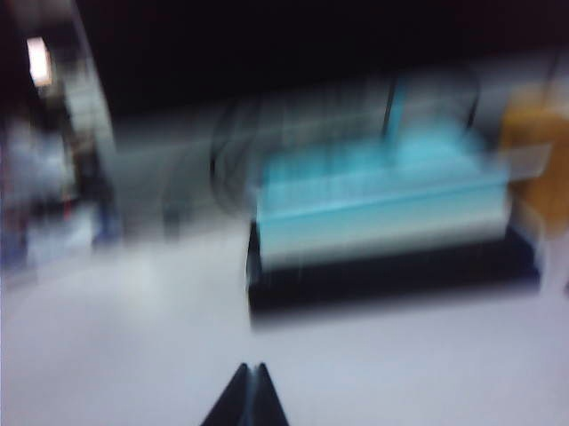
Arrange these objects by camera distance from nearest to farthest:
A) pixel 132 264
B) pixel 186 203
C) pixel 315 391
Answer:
1. pixel 315 391
2. pixel 132 264
3. pixel 186 203

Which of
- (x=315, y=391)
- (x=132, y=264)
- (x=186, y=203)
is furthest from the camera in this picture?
(x=186, y=203)

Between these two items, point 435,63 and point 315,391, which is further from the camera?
point 435,63

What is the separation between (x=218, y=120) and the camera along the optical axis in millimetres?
428

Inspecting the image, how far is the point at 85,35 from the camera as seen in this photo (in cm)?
38.8

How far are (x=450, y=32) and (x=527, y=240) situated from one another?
220 mm

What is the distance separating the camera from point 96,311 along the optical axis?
19.14 inches

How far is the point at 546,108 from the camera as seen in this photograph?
18.36 inches

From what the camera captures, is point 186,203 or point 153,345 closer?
point 153,345

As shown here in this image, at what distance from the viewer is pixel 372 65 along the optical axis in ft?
1.348

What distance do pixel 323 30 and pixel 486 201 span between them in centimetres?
24.0

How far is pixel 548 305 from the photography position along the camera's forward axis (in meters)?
0.383

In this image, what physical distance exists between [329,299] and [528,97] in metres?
0.360

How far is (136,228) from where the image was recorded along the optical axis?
0.641 metres

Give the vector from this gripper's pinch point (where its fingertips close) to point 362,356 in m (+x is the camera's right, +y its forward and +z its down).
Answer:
(0.074, 0.266, 0.092)

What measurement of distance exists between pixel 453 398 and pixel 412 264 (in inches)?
5.24

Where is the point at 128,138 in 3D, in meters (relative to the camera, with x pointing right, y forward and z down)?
(-0.171, 0.432, -0.079)

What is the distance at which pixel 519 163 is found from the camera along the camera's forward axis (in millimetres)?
434

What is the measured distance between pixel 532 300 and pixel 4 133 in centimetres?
83.3

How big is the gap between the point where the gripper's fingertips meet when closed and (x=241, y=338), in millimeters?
324

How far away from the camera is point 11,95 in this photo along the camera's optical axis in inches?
27.05

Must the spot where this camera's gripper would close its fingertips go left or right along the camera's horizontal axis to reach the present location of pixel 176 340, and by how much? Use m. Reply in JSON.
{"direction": "left", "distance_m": 0.108}

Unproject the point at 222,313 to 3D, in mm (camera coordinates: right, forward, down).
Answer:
(-73, 444, 112)

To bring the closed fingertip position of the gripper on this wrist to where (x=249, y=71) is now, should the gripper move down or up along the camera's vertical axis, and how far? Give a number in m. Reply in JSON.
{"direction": "up", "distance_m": 0.179}

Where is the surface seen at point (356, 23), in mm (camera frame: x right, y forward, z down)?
(65, 394, -183)

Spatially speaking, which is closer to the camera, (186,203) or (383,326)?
(383,326)

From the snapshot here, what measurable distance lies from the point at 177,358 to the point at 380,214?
24.9 centimetres
